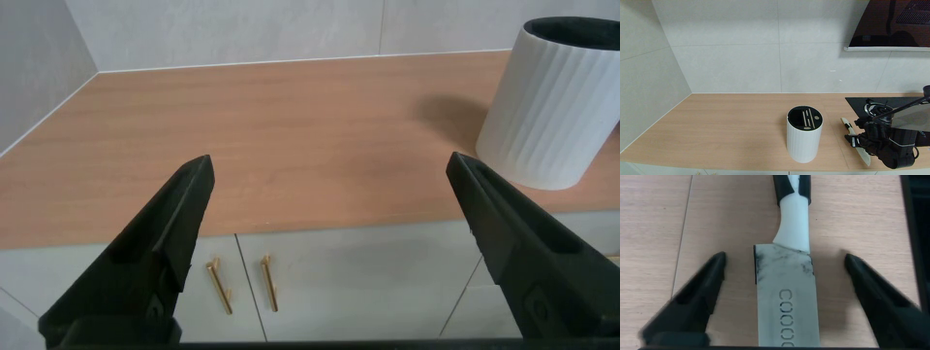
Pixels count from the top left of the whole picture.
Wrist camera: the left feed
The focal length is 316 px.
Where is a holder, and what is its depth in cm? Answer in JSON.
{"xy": [552, 107], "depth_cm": 39.1}
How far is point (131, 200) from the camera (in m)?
0.453
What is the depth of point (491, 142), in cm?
48.7
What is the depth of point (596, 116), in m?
0.378
